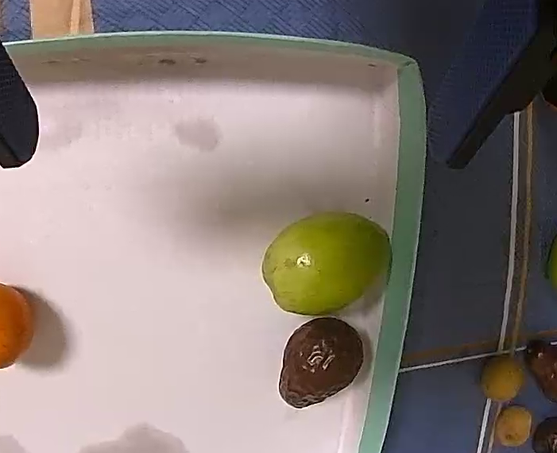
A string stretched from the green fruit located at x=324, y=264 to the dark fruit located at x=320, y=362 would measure 4.3 cm.
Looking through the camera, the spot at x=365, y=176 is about 20.8 cm away.
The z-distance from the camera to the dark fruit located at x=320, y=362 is 19.3 cm.
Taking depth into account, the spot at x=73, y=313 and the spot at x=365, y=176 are 13.9 cm apart.
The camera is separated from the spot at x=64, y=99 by 17.5 cm.
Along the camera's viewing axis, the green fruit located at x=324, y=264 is 18.0 cm out.
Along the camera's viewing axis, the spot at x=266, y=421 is 22.5 cm out.
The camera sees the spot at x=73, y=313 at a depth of 19.4 cm.
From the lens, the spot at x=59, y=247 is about 18.6 cm away.
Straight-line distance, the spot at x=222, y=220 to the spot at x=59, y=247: 6.9 cm.
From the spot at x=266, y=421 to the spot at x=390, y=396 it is 6.3 cm.
